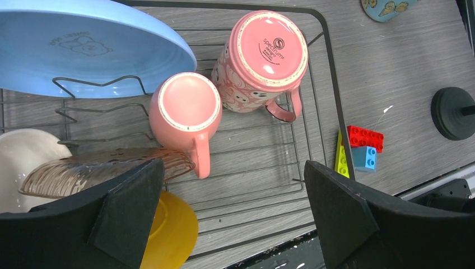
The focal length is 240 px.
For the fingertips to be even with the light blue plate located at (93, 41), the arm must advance 126 mm.
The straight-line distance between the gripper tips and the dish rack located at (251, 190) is 222 mm.
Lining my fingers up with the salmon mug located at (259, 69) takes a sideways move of 25 mm right.
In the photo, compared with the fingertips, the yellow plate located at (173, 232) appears lower.
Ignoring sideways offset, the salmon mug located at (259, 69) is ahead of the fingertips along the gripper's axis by 120 mm.
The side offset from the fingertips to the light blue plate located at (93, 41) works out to 129 mm left.
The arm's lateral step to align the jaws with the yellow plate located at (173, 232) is 57 mm left.
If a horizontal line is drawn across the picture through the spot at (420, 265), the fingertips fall above it.
